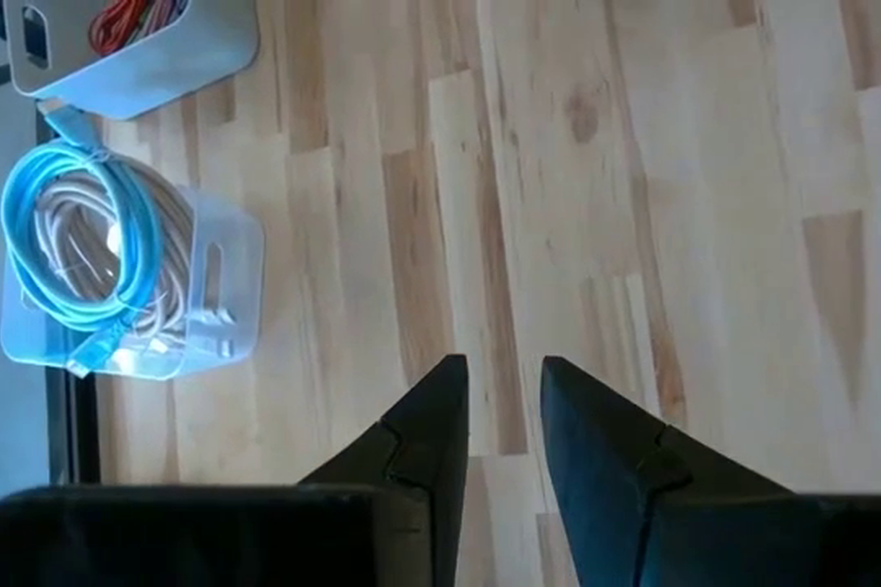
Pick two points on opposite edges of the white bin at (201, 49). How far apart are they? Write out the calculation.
Real size ≈ 20.5 cm
Edges: (10, 59), (252, 59)
Size in pixels = 252 - 10 = 242 px
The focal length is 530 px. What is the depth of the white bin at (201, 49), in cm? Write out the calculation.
Distance from the camera = focal length · real size / size in pixels = 530 · 20.5 / 242 = 44.9 cm
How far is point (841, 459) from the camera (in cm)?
30.2
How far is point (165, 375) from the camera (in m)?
0.362
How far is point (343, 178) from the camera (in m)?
0.421
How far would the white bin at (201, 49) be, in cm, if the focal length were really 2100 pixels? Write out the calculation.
Distance from the camera = focal length · real size / size in pixels = 2100 · 20.5 / 242 = 177.9 cm
